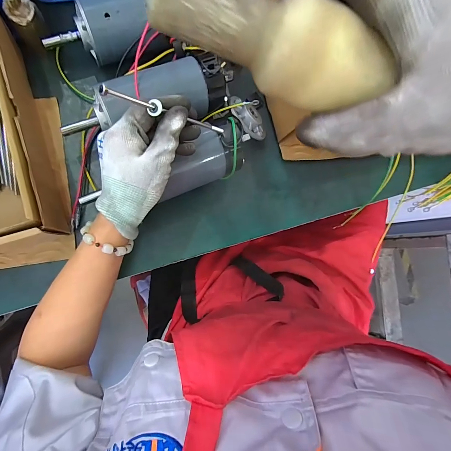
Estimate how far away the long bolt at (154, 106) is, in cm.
26.4
